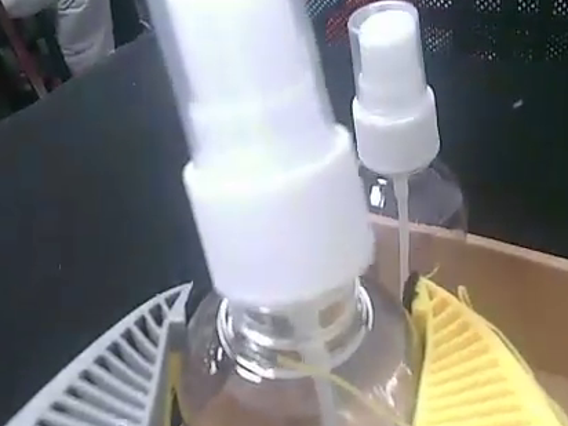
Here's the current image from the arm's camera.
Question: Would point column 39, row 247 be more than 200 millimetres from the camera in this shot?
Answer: yes

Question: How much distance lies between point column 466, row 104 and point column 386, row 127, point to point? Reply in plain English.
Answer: Point column 386, row 127 lies at a distance from point column 466, row 104 of about 280 millimetres.

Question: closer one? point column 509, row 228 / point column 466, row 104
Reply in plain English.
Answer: Between point column 466, row 104 and point column 509, row 228, the nearer to the camera turns out to be point column 509, row 228.

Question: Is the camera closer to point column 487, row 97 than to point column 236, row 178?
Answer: no

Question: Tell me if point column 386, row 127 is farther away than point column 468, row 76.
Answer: no

